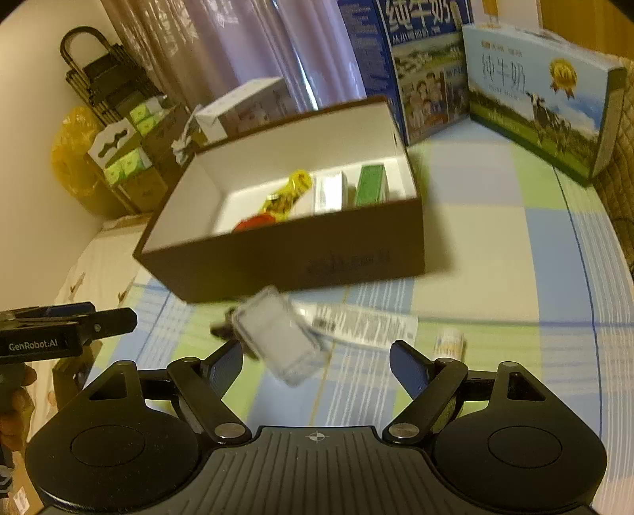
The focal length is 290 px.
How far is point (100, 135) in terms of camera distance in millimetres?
1076

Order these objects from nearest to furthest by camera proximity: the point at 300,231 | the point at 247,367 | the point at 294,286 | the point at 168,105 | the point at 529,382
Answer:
the point at 529,382
the point at 300,231
the point at 247,367
the point at 294,286
the point at 168,105

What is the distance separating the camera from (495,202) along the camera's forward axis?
347 millimetres

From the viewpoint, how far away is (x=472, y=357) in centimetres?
25.1

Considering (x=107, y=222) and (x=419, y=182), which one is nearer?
(x=419, y=182)

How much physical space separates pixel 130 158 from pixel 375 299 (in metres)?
1.14

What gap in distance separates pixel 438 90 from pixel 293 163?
0.966ft

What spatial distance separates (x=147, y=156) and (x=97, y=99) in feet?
2.64

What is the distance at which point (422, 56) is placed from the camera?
356 mm

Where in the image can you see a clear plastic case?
(277, 337)

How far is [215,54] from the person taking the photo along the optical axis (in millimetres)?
1216

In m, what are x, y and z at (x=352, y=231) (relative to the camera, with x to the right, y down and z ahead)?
(0.033, -0.039, 0.268)

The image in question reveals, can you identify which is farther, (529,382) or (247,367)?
(247,367)

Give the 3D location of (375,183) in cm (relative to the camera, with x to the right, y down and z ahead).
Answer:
(7.3, -11.2, 35.0)

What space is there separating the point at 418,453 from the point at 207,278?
338mm

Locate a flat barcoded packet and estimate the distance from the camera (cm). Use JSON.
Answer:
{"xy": [365, 324], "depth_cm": 30.5}

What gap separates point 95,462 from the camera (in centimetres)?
3.7

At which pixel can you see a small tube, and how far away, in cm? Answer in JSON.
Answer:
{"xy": [449, 342], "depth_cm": 24.6}

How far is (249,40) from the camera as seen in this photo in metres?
1.13

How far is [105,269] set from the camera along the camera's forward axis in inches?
44.02
